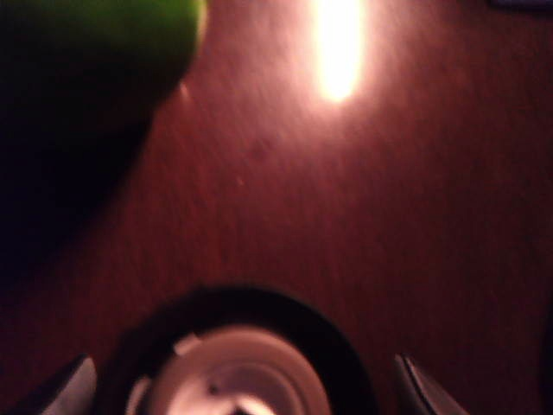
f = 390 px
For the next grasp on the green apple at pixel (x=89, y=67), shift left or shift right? left
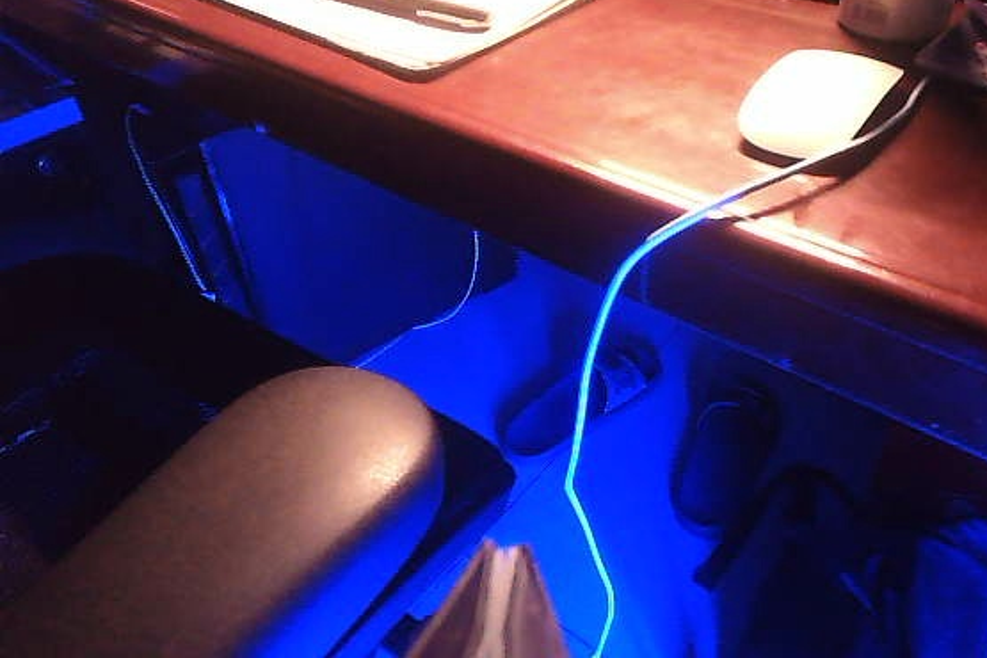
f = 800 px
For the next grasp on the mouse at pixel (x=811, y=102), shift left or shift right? right
